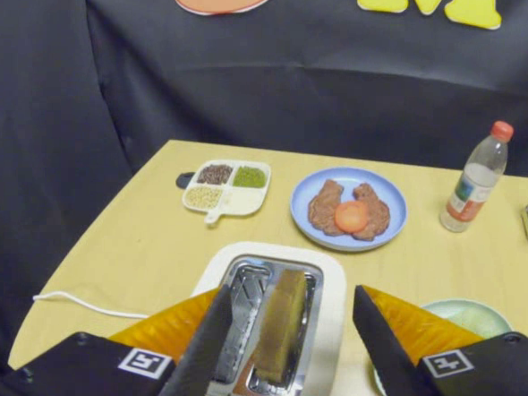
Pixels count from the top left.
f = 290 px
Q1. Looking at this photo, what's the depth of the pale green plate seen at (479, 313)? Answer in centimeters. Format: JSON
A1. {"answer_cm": 28}

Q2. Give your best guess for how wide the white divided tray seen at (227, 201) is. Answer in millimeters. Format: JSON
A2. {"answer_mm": 158}

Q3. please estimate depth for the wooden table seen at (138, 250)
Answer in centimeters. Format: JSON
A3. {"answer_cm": 40}

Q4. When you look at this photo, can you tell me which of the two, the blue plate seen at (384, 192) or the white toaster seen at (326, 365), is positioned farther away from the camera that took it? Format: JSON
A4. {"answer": "blue plate"}

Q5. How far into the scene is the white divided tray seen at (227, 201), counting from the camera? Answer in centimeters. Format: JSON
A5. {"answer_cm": 49}

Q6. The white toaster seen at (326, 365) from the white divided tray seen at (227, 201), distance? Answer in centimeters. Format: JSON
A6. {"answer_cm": 38}

